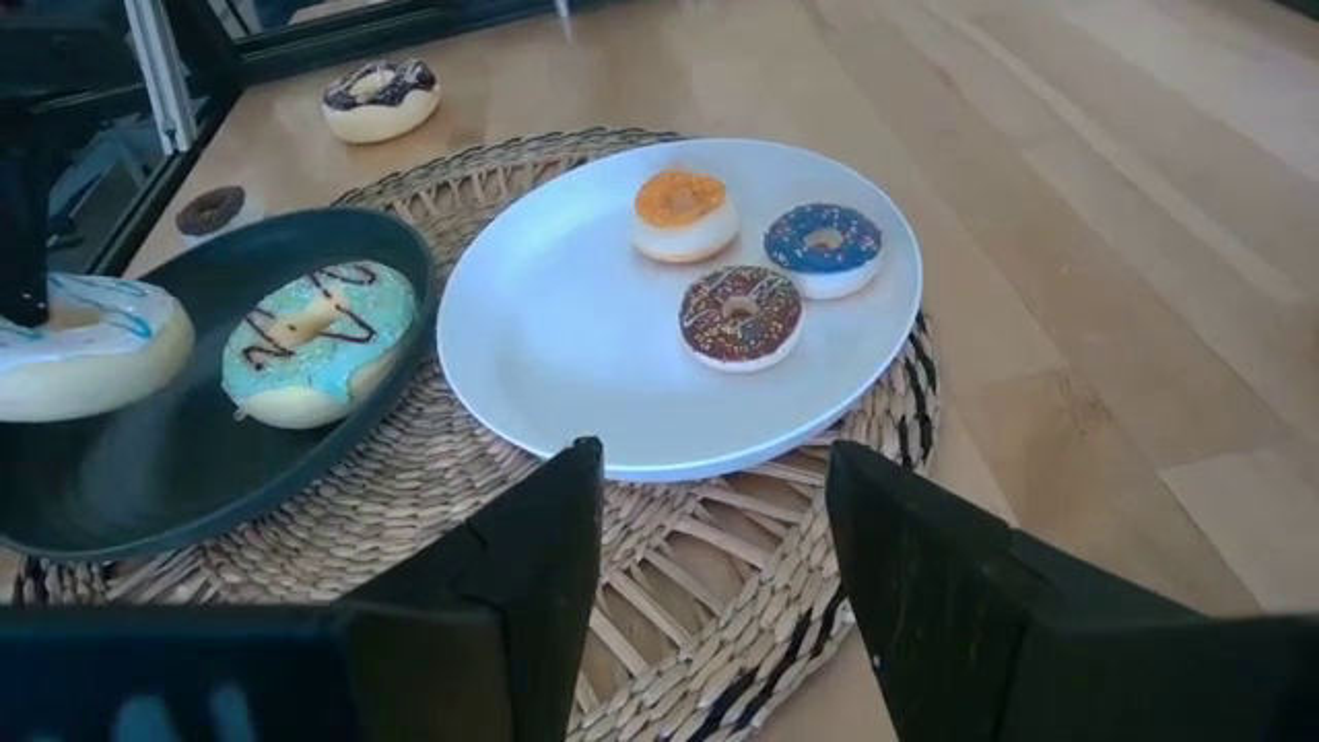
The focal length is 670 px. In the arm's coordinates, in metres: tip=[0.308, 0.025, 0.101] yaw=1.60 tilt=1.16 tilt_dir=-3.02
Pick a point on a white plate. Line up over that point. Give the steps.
White plate: at (576, 353)
Spot straight below the gripper: (774, 707)
Gap right in the picture ≈ -0.065 m
Gap up in the picture ≈ 0.138 m
Picture right, in the arm's axes = (cos(yaw), sin(yaw)) = (cos(1.60), sin(1.60)) = (-0.029, 1.000)
Picture up, in the arm's axes = (-sin(yaw), cos(yaw)) = (-1.000, -0.029)
Move = gap right * picture right + gap up * picture up = -0.065 * (-0.029, 1.000) + 0.138 * (-1.000, -0.029) = (-0.136, -0.069) m
Target = tip + move = (0.308, 0.025) + (-0.136, -0.069) = (0.172, -0.044) m
Length of the move = sqrt((-0.136)^2 + (-0.069)^2) = 0.153 m
Lined up before moving (within 0.02 m)? 0.153 >= 0.02, so no
